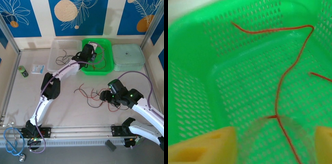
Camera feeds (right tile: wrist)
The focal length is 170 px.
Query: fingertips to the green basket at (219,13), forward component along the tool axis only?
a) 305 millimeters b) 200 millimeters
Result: b
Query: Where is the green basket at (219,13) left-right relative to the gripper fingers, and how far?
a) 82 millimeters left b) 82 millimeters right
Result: a
